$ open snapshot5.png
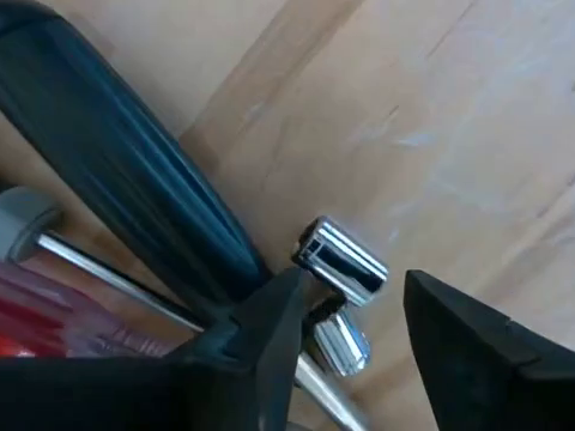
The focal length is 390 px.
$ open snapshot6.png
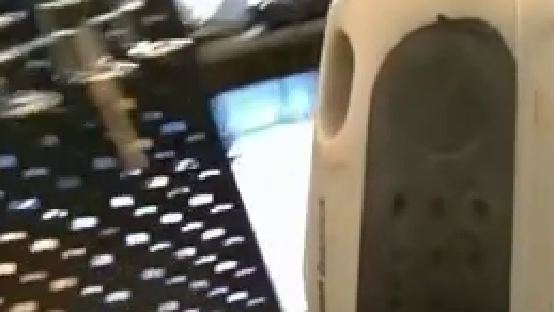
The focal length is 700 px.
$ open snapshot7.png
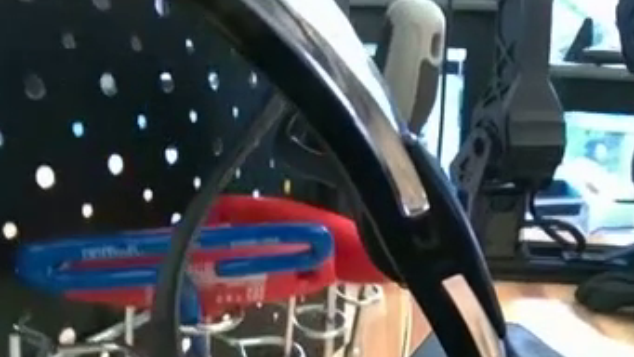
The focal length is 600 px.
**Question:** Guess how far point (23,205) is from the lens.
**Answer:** The camera is 19.0 centimetres from point (23,205).

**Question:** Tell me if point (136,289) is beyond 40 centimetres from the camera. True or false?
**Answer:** False

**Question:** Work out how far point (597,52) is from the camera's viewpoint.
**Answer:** It's about 81.2 centimetres away.

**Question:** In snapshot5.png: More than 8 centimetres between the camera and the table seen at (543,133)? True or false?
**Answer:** True

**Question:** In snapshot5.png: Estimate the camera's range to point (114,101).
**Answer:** The depth is 9.6 centimetres.

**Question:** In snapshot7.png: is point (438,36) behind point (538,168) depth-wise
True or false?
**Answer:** False

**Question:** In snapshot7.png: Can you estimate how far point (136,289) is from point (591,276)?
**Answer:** I get 45.5 centimetres.

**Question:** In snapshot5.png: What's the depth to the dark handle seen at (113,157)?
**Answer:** Roughly 9.5 centimetres from the viewpoint.

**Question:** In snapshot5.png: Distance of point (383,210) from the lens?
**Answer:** It's 12.5 centimetres away.

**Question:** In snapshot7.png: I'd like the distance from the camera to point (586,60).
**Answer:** 82.3 centimetres, roughly.

